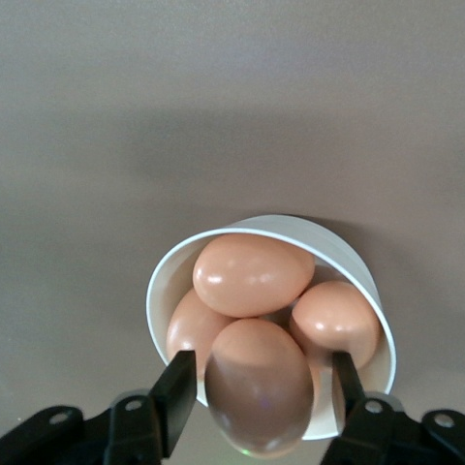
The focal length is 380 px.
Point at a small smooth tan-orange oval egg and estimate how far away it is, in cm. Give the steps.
Position in the image: (247, 275)
Edges: (195, 266), (304, 287)
Apparent span = sqrt((304 - 195)**2 + (287 - 266)**2) = 111 px
Physical span ~ 5.0 cm
Distance from the camera = focal length * physical span / apparent span = 380 * 5.0 / 111 = 17.1 cm
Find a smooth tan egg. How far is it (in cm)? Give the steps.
Position in the image: (333, 319)
Edges: (308, 289), (363, 365)
Apparent span = sqrt((363 - 308)**2 + (365 - 289)**2) = 94 px
Physical span ~ 4.2 cm
Distance from the camera = focal length * physical span / apparent span = 380 * 4.2 / 94 = 17.0 cm
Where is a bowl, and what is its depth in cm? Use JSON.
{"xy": [172, 276], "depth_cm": 18.2}
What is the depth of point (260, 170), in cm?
18.7
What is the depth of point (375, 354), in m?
0.18
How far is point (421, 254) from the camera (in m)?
0.18
